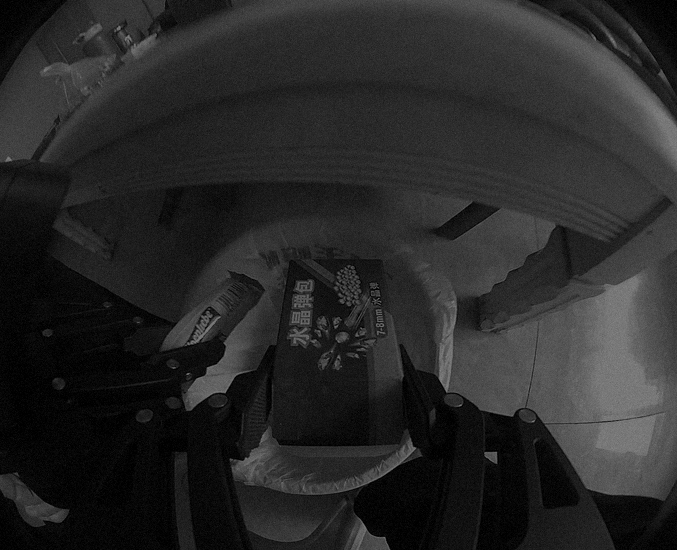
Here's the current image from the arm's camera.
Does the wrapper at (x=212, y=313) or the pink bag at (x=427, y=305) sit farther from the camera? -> The pink bag, I'd say.
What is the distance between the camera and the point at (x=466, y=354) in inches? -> About 16.5 in.
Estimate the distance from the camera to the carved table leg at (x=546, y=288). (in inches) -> Depth: 8.5 in.
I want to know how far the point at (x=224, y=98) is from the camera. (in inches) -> Approximately 3.3 in.
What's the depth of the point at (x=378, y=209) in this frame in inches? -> Its depth is about 21.3 in.
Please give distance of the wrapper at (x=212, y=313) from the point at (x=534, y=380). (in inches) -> ~21.5 in
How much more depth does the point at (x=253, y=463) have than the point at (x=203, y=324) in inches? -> Depth difference is 1.4 in.
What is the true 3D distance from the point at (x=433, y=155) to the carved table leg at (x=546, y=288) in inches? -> They're about 8.7 in apart.
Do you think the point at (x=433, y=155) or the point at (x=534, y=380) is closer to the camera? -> Pretty sure it's the point at (x=433, y=155).
